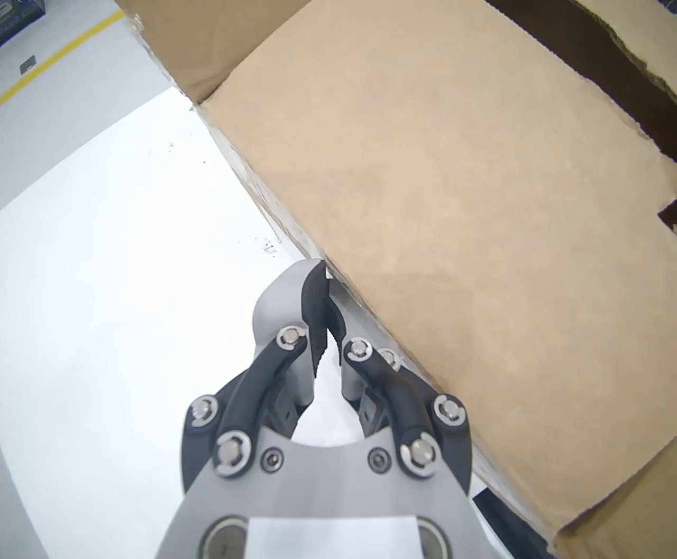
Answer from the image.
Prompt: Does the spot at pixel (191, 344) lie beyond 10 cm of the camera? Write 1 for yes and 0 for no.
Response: 1

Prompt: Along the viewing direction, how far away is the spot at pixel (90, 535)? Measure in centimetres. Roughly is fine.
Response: 22 cm

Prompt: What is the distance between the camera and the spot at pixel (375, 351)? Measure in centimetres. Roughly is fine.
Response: 9 cm

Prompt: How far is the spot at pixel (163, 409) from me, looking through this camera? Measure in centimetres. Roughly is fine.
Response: 25 cm

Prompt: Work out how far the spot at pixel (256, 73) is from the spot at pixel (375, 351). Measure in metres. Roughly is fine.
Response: 0.14 m

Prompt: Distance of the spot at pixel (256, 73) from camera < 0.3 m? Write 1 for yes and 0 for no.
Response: 1

